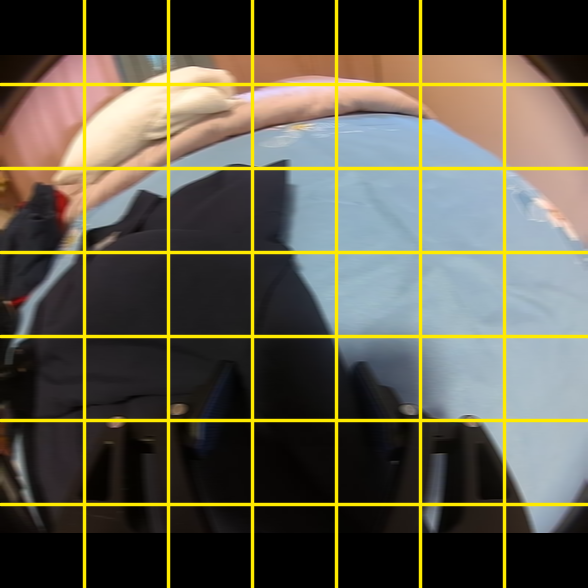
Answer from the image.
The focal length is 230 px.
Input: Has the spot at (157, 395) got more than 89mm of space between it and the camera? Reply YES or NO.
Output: YES
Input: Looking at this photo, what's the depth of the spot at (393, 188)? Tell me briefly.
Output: Estimated at 187mm.
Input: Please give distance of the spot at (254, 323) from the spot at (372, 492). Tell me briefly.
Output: Best guess: 101mm.
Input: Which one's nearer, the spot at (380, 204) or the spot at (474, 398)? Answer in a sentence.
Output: The spot at (474, 398) is closest.
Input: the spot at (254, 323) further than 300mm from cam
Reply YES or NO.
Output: NO
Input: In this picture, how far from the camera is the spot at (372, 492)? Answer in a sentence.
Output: The spot at (372, 492) sits about 71mm away.
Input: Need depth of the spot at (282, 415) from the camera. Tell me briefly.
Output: Roughly 96mm.
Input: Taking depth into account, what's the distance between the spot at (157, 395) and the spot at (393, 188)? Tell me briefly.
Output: Around 262mm.
